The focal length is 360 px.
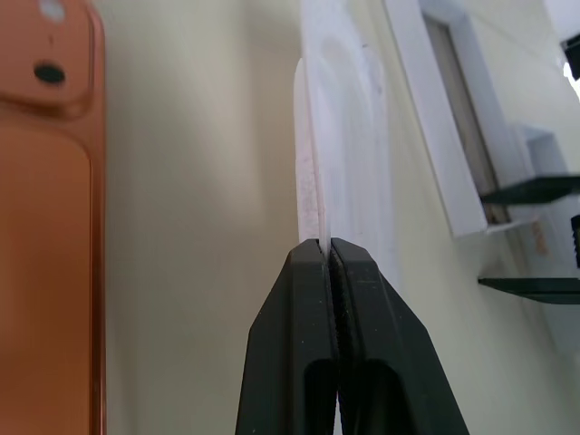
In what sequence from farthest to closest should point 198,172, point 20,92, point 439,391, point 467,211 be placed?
1. point 467,211
2. point 198,172
3. point 20,92
4. point 439,391

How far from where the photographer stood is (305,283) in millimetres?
70

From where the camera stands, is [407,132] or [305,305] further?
[407,132]

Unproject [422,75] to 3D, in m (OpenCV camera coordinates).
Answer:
(0.097, -0.106, 0.262)

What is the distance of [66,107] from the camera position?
0.331 ft

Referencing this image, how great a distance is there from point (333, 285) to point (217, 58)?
0.396 feet

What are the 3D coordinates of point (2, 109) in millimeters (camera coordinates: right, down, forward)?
(-75, -29, 92)

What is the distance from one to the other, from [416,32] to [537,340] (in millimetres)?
261

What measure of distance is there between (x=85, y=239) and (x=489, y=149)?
317 mm

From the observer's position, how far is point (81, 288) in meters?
0.091

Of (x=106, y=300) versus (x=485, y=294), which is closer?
(x=106, y=300)

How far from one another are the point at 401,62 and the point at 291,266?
24.4 cm

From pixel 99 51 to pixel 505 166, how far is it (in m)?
0.307

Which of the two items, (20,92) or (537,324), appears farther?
(537,324)

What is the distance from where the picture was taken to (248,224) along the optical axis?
14.0cm

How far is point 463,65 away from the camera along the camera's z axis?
0.322m

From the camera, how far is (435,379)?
0.057 meters

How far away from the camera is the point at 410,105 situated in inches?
10.08

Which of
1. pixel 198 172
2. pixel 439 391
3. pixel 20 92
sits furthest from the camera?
pixel 198 172

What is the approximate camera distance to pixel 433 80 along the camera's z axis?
0.260 metres

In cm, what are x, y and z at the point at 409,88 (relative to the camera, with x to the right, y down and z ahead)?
(8.7, -9.6, 26.3)

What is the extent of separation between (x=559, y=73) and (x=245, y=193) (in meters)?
0.671

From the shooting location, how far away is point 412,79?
0.865ft
